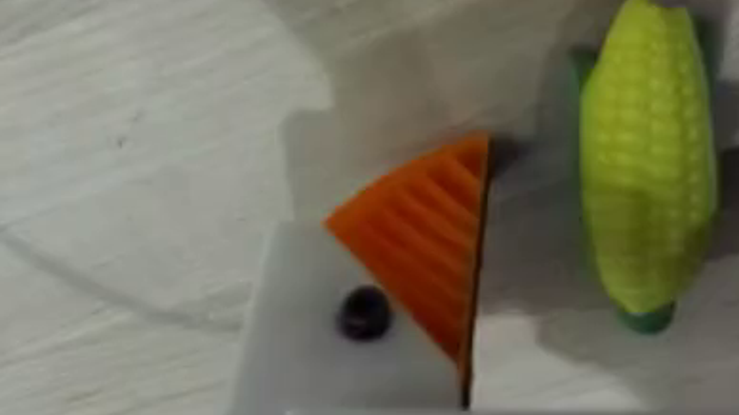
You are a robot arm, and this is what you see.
Is point <663, 406> at a shallower depth than point <235, 56>? Return a boolean.
=> False
Tell me the distance from the viewpoint to point <345, 105>.
=> It's roughly 0.182 metres from the lens.
How far is point <320, 195> to point <572, 120>?
=> I'd say 0.071 metres.
If you stretched a string from point <345, 105> straight to point <235, 56>, how long would it be?
=> Best guess: 0.030 metres.
